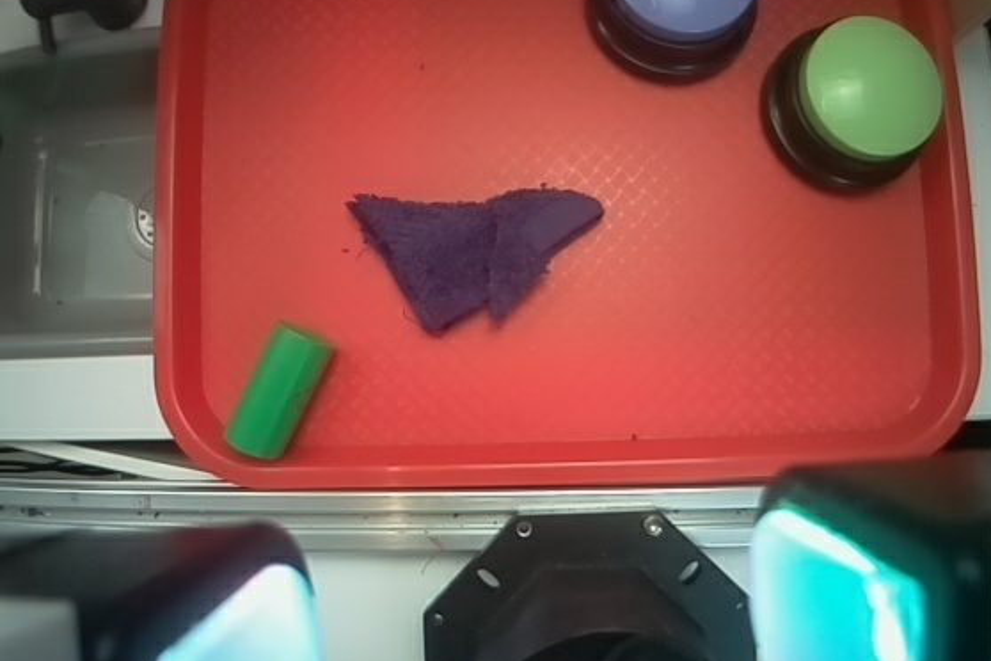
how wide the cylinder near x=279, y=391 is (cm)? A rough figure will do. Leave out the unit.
3
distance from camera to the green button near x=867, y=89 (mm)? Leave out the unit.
266
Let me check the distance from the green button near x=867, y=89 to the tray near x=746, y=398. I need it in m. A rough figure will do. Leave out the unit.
0.16
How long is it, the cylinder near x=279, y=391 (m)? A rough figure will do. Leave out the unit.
0.06
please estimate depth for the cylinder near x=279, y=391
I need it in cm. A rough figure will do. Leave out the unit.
27
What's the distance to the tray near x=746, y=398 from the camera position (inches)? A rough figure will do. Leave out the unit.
11
